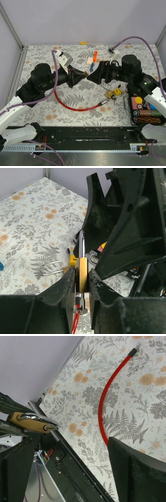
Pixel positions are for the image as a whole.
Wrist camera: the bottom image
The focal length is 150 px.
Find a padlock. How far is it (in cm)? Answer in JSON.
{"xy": [27, 422], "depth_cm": 13.1}
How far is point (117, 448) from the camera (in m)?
0.12
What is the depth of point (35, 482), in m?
0.63
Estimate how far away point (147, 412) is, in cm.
42.9
